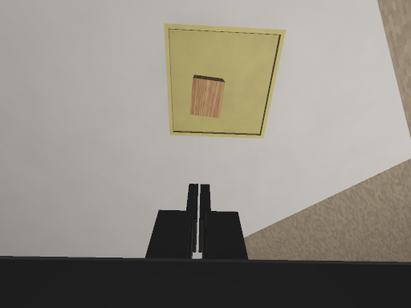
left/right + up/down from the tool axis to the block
Approximately 0.007 m right and 0.014 m up.

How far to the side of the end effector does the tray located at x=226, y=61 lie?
0.040 m right to line up with the tray.

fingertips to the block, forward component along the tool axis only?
0.206 m forward.

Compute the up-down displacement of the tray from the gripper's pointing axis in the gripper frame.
I'd say 0.060 m up.

